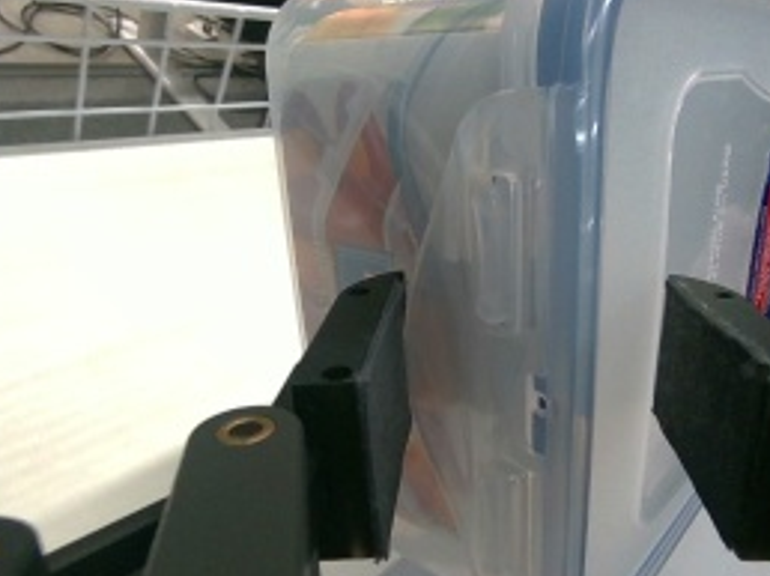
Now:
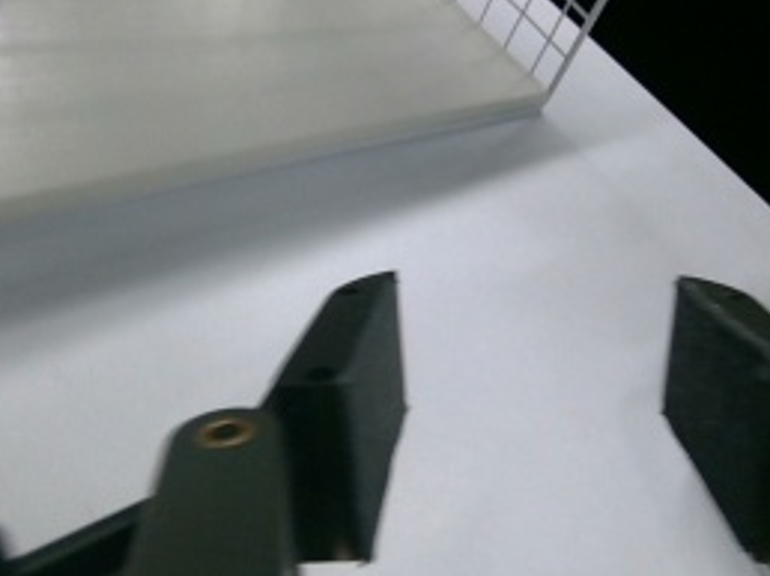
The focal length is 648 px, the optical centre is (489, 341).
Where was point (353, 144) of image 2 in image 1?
[394, 563]
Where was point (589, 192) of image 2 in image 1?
hidden
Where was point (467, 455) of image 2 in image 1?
out of view
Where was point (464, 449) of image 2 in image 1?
out of view
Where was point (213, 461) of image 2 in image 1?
on the gripper
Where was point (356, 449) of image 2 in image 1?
on the gripper
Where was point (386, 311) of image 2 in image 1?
on the gripper
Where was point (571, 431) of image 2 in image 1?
out of view
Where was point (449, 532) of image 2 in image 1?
out of view
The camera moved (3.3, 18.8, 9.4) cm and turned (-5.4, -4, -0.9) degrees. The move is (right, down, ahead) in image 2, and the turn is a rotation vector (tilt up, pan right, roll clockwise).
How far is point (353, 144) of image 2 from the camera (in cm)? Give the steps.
In image 1: (394, 563)
Lens distortion: small
Without the rotation = (394, 563) rotated by (5.4, 4, 0.9) degrees = (439, 494)
Parallax in y = 494 - 144 = 350 px
Pixels from centre = 494 - 341 = 153 px
Depth = (focal length × move down - pixels from centre × move ahead) / parallax = (648 × 18.8 - 153 × 9.4) / 350 = (12182.4 - 1438.2) / 350 = 10744.2 / 350 = 30.7 cm
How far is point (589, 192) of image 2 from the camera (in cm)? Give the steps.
In image 1: hidden, so can't triangulate
Depth ≈ 37.8 cm
